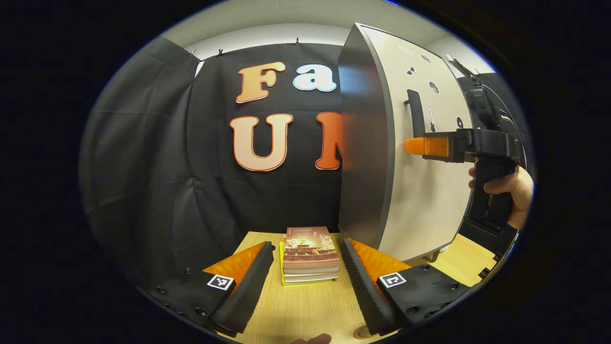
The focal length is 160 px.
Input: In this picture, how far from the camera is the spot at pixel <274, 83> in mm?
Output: 684 mm.
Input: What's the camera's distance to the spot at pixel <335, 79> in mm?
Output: 698 mm.
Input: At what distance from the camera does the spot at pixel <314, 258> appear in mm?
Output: 403 mm.
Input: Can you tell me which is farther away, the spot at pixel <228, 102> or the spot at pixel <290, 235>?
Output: The spot at pixel <228, 102>.
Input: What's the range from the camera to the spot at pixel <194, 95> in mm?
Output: 566 mm.
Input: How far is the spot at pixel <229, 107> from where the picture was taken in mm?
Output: 681 mm.
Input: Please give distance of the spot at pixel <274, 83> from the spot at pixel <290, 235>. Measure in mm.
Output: 841 mm.
